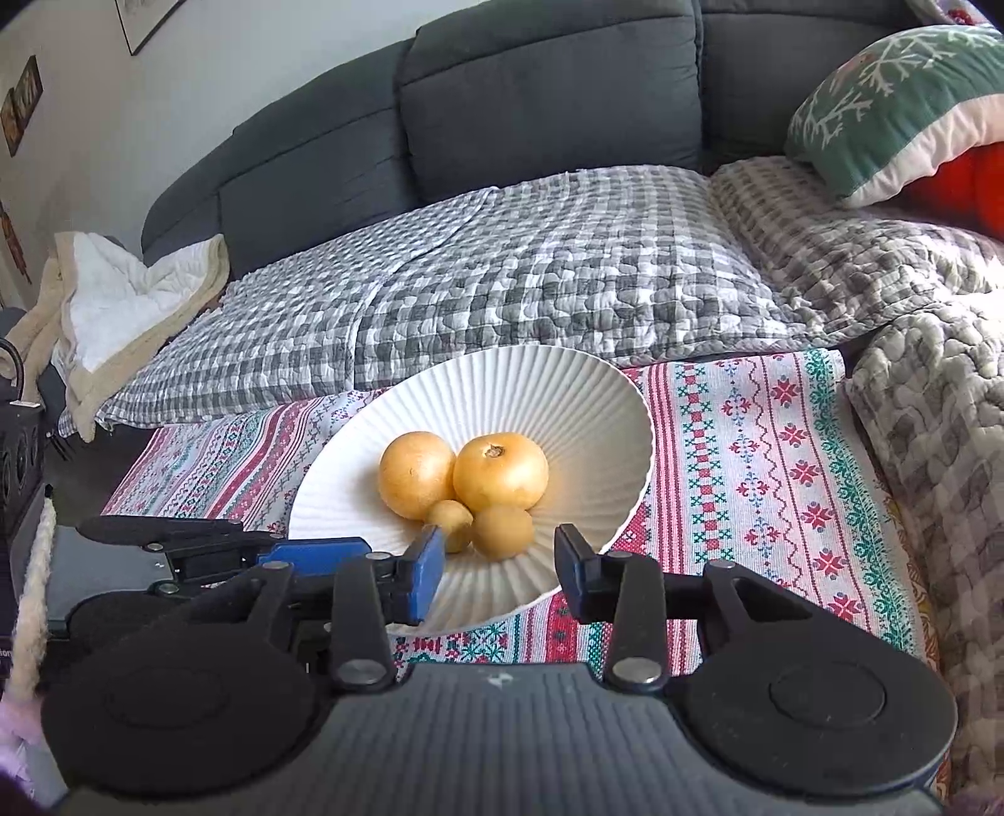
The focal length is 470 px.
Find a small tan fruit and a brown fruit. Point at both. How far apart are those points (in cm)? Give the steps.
Small tan fruit: at (503, 528), depth ~ 21.8 cm
Brown fruit: at (416, 463), depth ~ 24.8 cm
Difference in the image plane ~ 5.4 cm
Depth difference = 24.8 - 21.8 = 3.0 cm
Distance = sqrt(difference in the image plane**2 + depth difference**2) = sqrt(5.4**2 + 3.0**2) = 6.2 cm
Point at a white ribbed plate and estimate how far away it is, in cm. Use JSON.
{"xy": [570, 400], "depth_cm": 27.9}
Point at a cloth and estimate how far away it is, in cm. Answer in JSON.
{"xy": [622, 265], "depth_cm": 34.2}
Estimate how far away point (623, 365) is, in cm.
31.0
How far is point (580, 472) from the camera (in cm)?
24.2
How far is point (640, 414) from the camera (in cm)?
23.3
